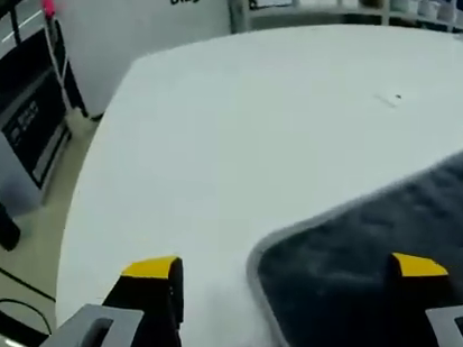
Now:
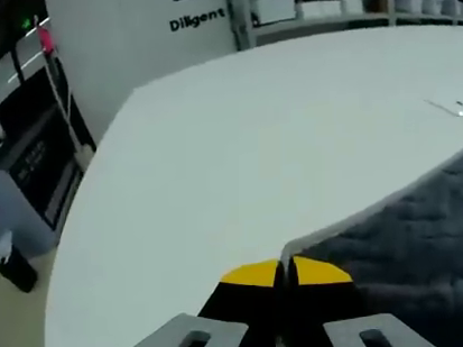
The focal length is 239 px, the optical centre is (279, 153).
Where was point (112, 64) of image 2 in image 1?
[110, 32]
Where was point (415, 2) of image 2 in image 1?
[412, 4]
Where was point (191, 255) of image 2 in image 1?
[188, 168]
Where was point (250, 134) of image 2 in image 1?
[234, 101]
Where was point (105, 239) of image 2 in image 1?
[124, 164]
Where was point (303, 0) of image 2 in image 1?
out of view
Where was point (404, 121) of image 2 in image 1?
[347, 103]
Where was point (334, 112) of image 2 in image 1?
[297, 92]
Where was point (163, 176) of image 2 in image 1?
[169, 125]
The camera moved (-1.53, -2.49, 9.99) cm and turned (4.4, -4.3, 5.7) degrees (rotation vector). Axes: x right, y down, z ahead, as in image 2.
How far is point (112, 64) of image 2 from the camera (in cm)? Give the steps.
Match in image 1: (110, 32)
Lens distortion: too large to triangulate
Estimated depth ≈ 169.3 cm
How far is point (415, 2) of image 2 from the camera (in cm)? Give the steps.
Match in image 1: (412, 4)
Lens distortion: too large to triangulate
Estimated depth ≈ 214.9 cm
